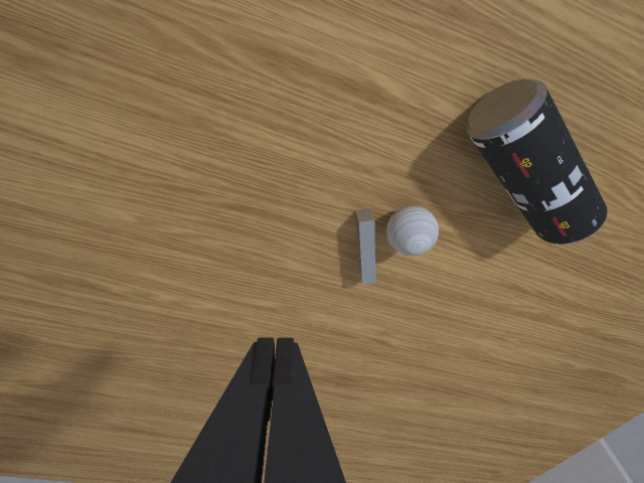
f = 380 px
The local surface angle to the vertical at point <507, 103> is 0 degrees.
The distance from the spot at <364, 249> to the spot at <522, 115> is 15 cm.
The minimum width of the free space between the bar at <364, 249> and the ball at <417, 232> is 1 cm.
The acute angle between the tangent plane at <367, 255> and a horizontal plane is 0 degrees.
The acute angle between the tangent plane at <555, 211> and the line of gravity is 68 degrees.
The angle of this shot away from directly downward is 37 degrees.
